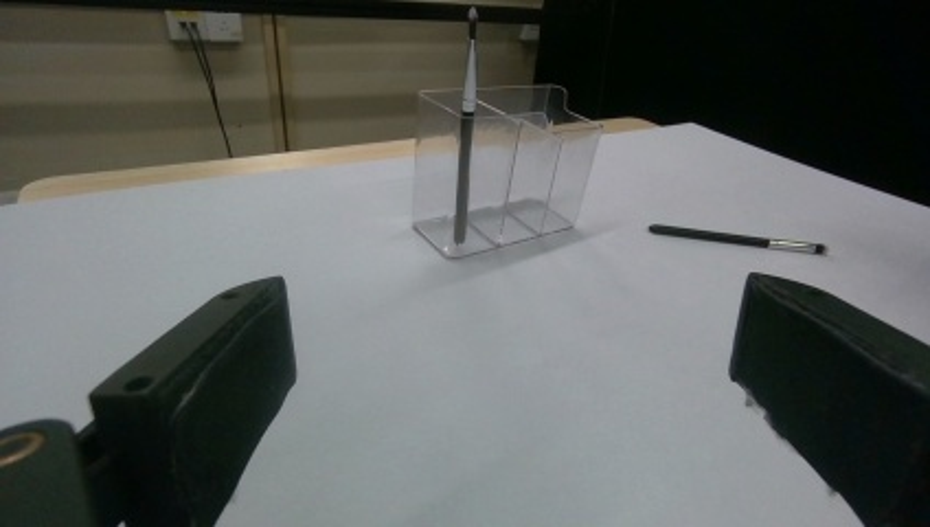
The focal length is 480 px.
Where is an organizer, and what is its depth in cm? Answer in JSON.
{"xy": [534, 139], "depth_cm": 31.4}
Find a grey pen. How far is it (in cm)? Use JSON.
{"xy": [470, 93], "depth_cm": 27.1}
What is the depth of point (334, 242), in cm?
33.6
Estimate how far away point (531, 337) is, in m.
0.276
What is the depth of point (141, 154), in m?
1.264
